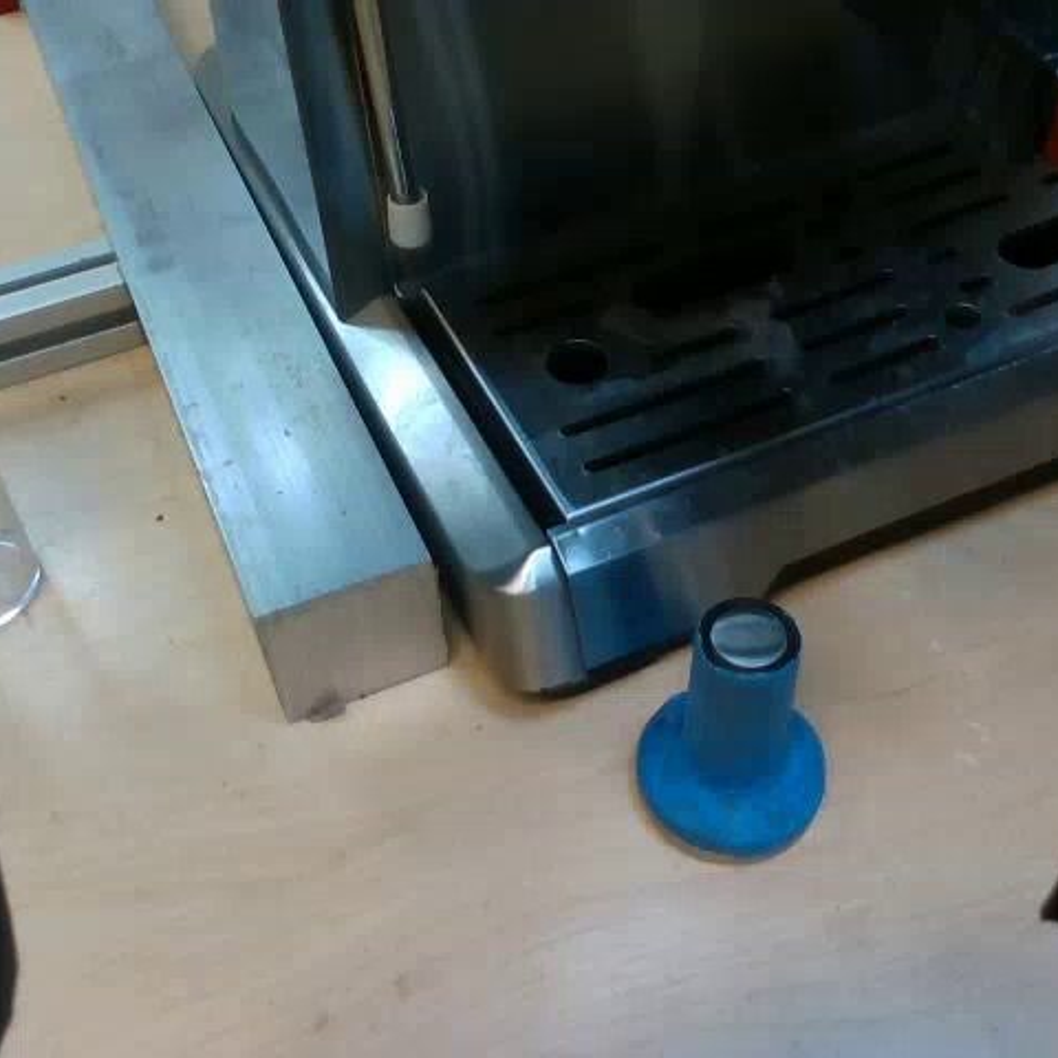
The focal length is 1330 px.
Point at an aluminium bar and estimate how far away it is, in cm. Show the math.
Pixel: (256, 419)
Opposite edges: (157, 365), (306, 310)
Span in pixels = √((306 − 157)² + (365 − 310)²) = 159 px
Physical span ≈ 5.0 cm
Depth = focal length × physical span ÷ span in pixels = 1330 × 5.0 ÷ 159 = 41.8 cm
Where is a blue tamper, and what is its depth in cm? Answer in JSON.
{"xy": [735, 732], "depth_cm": 33.0}
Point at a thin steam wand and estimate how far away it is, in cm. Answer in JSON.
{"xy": [400, 155], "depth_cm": 38.6}
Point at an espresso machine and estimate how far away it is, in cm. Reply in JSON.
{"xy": [708, 265], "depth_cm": 42.6}
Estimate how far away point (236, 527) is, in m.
0.377
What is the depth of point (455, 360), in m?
0.407
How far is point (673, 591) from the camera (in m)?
0.375
